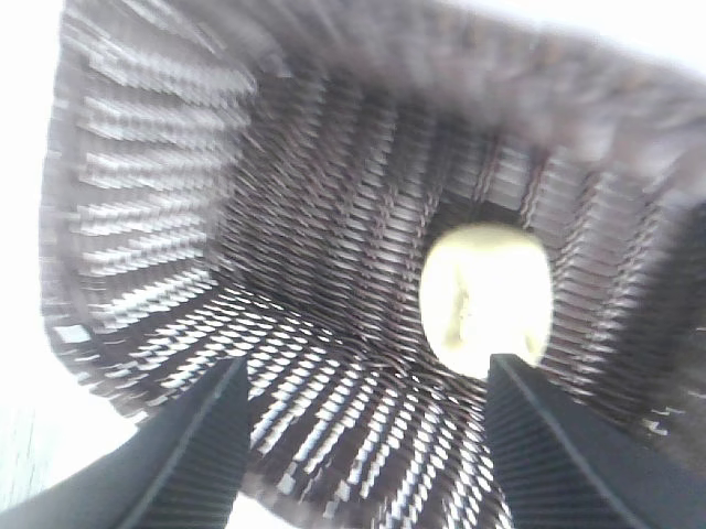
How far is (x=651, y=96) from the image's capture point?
193 millimetres

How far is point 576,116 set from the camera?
0.206 m

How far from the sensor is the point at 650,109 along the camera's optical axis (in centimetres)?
19.6

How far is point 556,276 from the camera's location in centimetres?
22.8

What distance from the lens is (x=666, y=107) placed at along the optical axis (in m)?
0.194

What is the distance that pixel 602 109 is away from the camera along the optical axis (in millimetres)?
201

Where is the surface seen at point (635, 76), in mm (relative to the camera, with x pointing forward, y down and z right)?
(189, -58, 92)

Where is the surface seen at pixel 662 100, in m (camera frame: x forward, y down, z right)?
(0.194, -0.051, 0.103)

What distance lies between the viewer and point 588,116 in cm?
20.5

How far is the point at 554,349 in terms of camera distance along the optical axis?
0.235 metres

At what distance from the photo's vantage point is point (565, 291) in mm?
229
